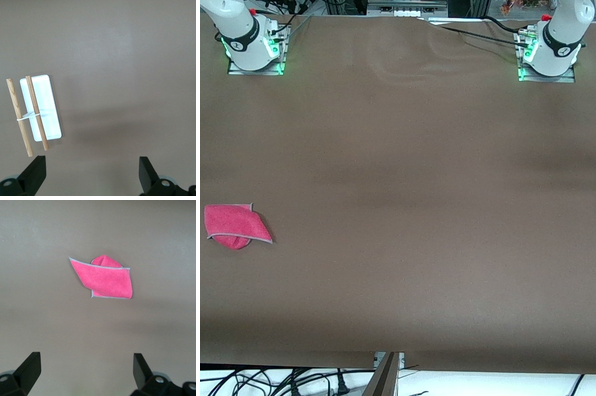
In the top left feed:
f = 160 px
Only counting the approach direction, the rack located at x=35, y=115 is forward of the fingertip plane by 12.6 inches.
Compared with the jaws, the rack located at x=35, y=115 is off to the left.
